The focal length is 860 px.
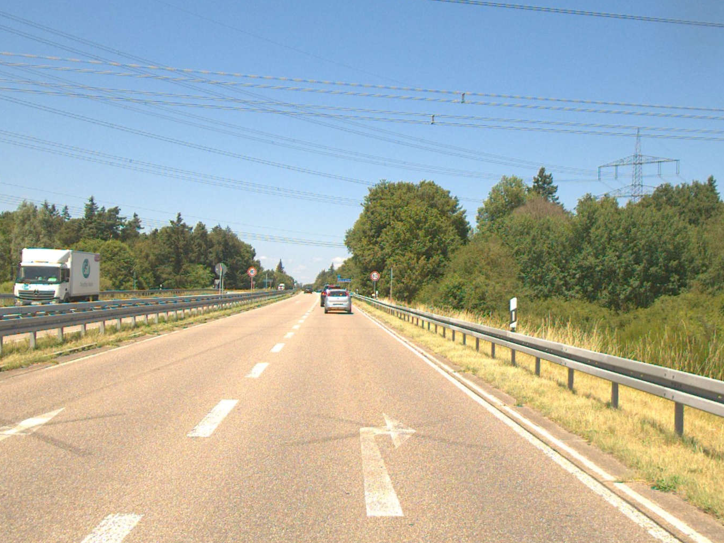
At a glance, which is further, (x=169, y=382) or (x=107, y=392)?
(x=169, y=382)

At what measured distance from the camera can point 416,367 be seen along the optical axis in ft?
56.4

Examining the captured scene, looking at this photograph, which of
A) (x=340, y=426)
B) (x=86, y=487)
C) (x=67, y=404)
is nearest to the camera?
(x=86, y=487)

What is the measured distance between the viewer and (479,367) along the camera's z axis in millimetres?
16739

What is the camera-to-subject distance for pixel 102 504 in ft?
19.9

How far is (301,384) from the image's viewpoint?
1395cm

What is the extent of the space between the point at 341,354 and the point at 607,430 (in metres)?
11.3

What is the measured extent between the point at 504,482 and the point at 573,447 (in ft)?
6.13

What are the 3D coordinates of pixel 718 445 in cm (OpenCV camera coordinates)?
(354, 165, 855)

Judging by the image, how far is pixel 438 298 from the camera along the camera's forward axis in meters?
46.7

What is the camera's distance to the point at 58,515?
19.1 ft

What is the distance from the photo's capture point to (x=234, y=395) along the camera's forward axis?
12.4 meters

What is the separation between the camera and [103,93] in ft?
147

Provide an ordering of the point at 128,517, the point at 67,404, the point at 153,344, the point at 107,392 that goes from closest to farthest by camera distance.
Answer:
1. the point at 128,517
2. the point at 67,404
3. the point at 107,392
4. the point at 153,344

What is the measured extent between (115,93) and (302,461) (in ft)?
133

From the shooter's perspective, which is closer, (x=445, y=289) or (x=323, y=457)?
(x=323, y=457)

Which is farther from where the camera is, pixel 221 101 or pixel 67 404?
pixel 221 101

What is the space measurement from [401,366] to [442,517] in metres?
11.5

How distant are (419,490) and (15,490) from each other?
3063mm

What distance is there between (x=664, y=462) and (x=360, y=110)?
40.8 meters

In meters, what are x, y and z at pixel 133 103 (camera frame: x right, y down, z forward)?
(-11.99, -8.39, 45.15)

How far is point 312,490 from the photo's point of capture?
6.56m

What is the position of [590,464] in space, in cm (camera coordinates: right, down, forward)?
(205, 165, 774)
